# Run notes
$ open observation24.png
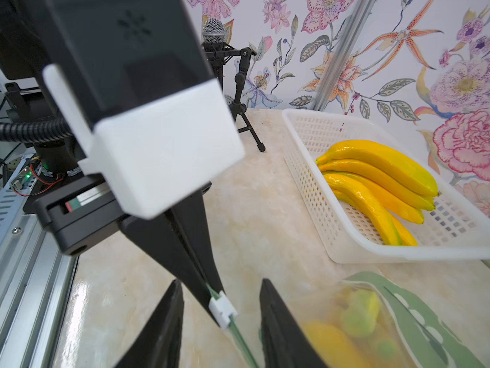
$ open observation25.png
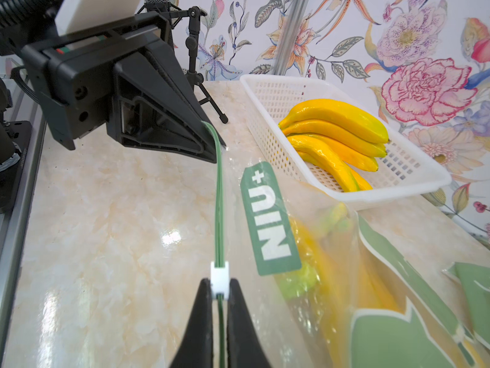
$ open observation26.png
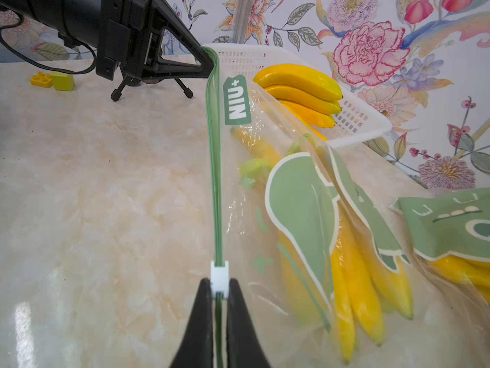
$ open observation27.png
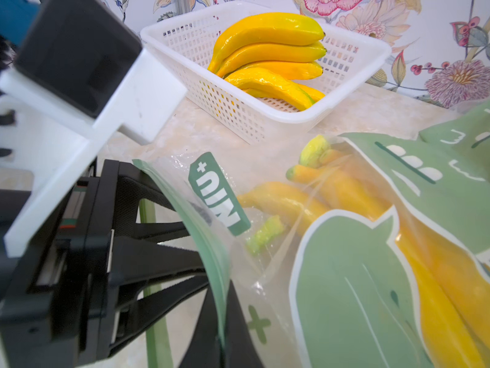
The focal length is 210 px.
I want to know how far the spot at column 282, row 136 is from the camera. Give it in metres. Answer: It's roughly 0.273 metres from the lens.
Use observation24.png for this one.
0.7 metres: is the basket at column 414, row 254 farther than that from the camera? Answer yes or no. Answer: no
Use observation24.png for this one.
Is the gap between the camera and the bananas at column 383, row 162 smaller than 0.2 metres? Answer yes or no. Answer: no
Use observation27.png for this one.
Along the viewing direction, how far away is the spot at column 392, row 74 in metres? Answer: Around 0.476 metres.
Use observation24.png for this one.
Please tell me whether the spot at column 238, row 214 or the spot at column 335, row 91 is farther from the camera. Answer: the spot at column 335, row 91
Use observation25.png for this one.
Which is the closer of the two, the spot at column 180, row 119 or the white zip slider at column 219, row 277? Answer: Going with the white zip slider at column 219, row 277.
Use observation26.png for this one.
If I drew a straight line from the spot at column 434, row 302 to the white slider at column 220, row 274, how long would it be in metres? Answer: Just about 0.382 metres.
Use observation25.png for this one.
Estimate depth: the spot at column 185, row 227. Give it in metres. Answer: Depth: 0.305 metres.
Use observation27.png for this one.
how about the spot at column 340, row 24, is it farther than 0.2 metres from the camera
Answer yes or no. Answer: yes
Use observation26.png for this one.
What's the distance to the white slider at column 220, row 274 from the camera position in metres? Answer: The white slider at column 220, row 274 sits about 0.091 metres away.
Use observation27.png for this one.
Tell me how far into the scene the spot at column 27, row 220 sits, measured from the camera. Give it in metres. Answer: Close to 0.071 metres.
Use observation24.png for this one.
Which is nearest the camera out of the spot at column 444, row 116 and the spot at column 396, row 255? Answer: That would be the spot at column 396, row 255.
